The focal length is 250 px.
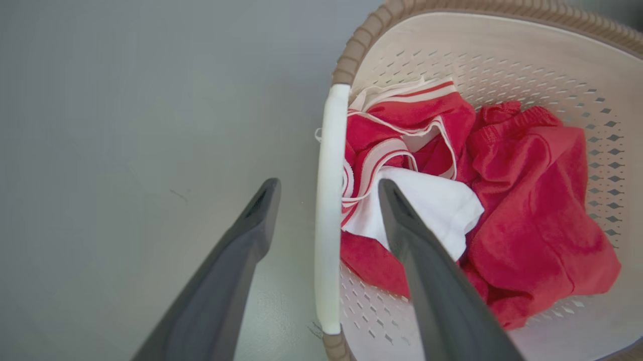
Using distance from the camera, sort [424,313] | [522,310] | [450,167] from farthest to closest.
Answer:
[450,167] > [522,310] > [424,313]

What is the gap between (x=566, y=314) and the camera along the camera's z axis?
182 mm

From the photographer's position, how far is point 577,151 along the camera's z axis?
0.587 ft

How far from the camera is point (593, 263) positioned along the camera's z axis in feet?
0.477

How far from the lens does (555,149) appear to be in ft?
0.557

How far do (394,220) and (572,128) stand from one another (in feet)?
0.652

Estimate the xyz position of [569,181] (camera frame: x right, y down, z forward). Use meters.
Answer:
(0.179, 0.007, 0.170)

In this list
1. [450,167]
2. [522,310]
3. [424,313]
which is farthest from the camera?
[450,167]

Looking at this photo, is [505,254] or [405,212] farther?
[505,254]

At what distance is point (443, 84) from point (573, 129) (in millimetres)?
109

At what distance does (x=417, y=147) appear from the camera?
0.210 m

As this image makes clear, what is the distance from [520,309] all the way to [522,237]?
1.91 inches

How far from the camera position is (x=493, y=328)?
0.051 metres

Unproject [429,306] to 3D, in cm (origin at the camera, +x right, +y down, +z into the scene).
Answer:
(2.7, 3.3, 6.0)

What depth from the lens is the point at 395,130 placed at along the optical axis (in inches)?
6.84

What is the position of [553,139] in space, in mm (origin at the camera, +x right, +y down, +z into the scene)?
(168, -23, 171)

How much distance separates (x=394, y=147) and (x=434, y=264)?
12.0 cm

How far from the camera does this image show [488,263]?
174mm

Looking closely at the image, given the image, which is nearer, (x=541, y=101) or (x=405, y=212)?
(x=405, y=212)

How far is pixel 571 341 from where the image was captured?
162mm

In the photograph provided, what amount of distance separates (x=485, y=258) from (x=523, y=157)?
7.9cm

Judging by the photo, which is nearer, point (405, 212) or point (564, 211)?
point (405, 212)

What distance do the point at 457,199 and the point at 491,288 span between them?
0.070 metres
